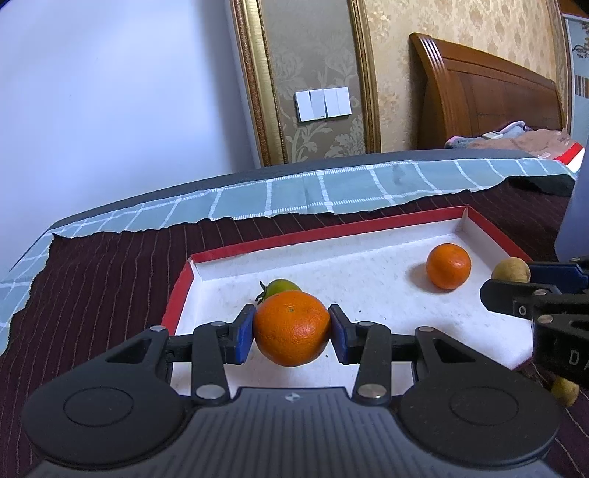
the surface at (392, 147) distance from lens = 95cm
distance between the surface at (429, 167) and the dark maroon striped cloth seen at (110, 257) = 56cm
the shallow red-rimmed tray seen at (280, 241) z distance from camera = 27cm
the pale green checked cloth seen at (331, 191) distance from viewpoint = 43cm
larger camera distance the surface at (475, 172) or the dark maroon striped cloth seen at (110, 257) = The surface at (475, 172)
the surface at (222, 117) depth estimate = 75cm
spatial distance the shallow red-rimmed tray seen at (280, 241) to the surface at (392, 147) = 86cm
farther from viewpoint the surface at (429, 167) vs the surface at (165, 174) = The surface at (165, 174)
